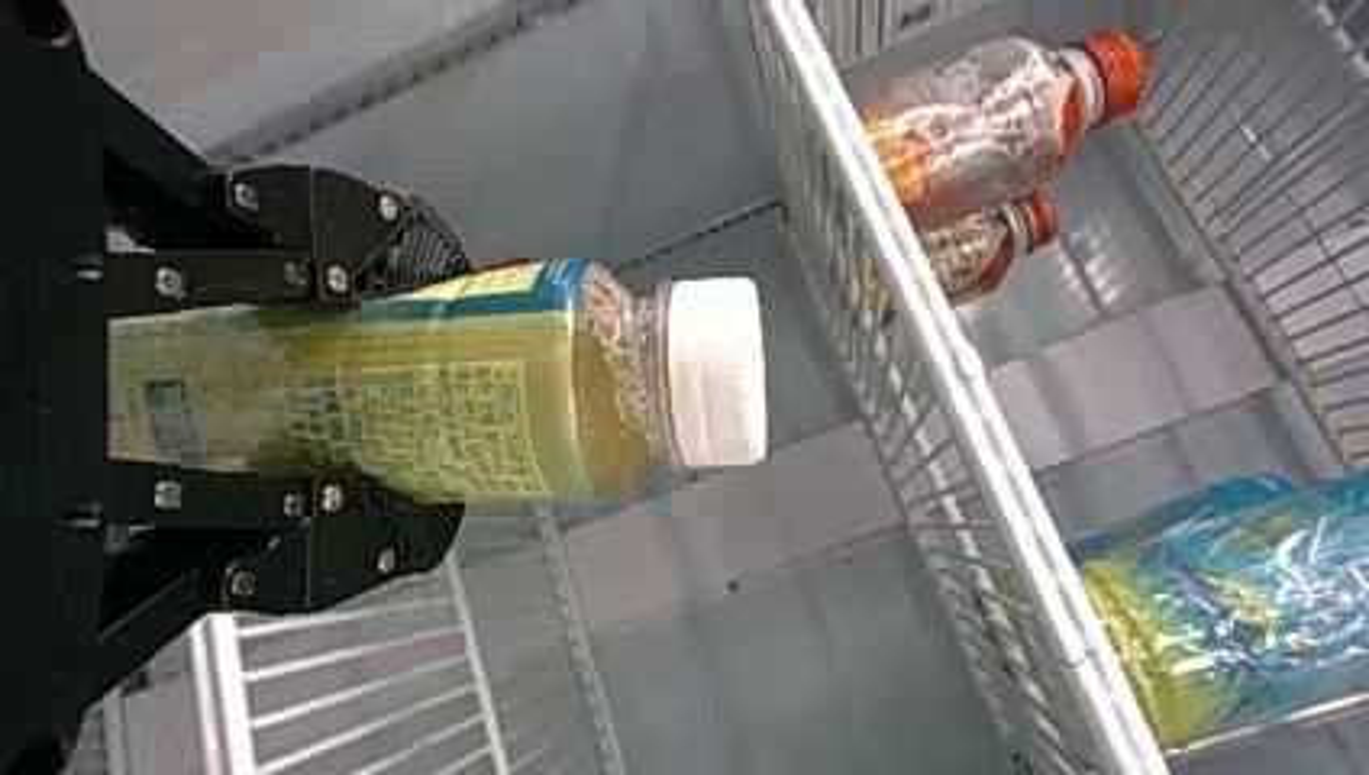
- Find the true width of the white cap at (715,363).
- Roughly 1.9 centimeters.
